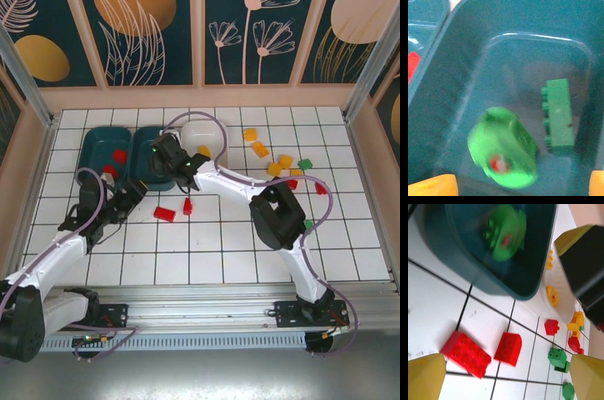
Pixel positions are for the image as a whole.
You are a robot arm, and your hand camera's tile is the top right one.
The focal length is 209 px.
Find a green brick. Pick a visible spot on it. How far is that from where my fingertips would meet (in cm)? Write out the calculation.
Where the fingertips would meet: at (522, 184), depth ≈ 9.3 cm
Green brick: at (557, 117), depth ≈ 18.2 cm
Ahead = object depth - fingertip depth = 18.2 - 9.3 = 8.9 cm
Right of the fingertips ≈ 3.3 cm
Down from the fingertips ≈ -2.6 cm
Total distance = sqrt(ahead^2 + right^2 + down^2) = sqrt(8.9^2 + 3.3^2 + (-2.6)^2) = 9.8 cm
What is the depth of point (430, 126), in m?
0.20
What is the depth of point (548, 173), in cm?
19.6
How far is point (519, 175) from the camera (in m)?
0.17
